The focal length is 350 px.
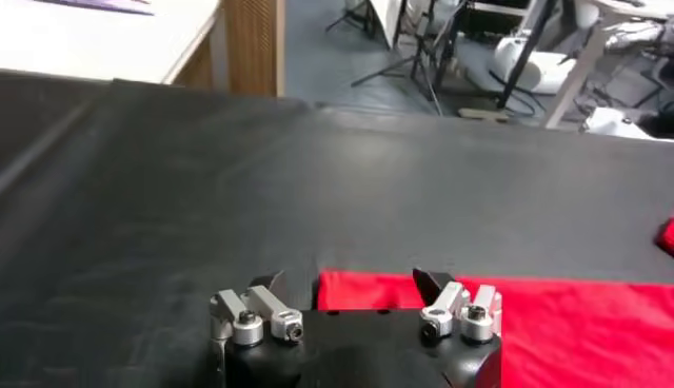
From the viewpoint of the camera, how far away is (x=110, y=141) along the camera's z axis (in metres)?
0.307

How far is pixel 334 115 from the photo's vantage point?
39.1 centimetres

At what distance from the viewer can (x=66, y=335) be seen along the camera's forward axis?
0.186m

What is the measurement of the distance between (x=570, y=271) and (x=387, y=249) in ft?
0.489

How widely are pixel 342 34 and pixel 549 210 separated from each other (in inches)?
116.39

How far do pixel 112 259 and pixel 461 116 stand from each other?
213.5cm

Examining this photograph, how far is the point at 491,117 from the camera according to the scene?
211.8cm

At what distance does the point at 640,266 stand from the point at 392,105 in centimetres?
193.3

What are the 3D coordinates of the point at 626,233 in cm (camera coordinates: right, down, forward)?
(26.7, 3.5, 31.7)

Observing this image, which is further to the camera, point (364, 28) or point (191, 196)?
point (364, 28)

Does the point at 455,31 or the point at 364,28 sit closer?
the point at 455,31

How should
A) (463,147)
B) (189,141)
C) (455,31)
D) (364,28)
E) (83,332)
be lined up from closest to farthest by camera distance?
1. (83,332)
2. (189,141)
3. (463,147)
4. (455,31)
5. (364,28)

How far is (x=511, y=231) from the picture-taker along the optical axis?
0.297m

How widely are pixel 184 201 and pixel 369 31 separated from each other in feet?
10.273

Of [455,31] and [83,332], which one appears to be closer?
[83,332]

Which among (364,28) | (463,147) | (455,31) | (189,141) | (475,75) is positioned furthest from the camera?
(364,28)

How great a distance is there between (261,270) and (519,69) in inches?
91.88

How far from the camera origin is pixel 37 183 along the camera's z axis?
0.261 metres

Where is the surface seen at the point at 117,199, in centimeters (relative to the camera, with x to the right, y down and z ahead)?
(-16.6, 0.3, 26.0)

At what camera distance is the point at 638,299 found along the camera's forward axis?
0.258 meters

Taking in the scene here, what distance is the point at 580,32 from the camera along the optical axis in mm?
2404

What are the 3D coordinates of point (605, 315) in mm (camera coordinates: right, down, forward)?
(190, 86, 244)

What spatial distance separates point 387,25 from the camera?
275.8cm
